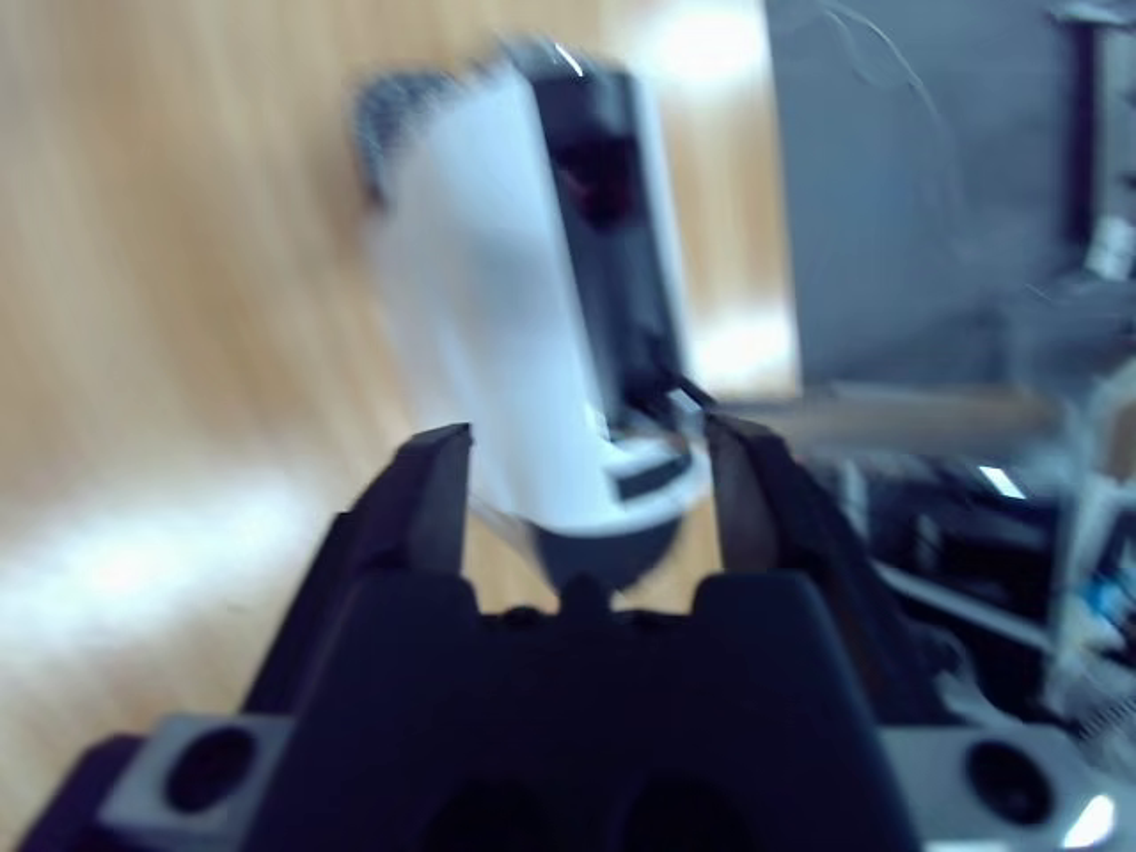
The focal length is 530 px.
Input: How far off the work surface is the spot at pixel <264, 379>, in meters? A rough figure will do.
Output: approximately 0.00 meters
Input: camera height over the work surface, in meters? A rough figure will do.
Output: approximately 0.40 meters
